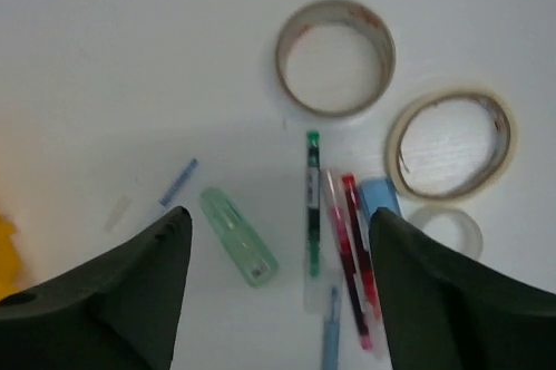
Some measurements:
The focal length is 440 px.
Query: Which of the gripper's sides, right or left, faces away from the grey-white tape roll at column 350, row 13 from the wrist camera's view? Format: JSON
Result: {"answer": "left"}
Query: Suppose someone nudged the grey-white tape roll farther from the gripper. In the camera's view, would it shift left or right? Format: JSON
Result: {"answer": "right"}
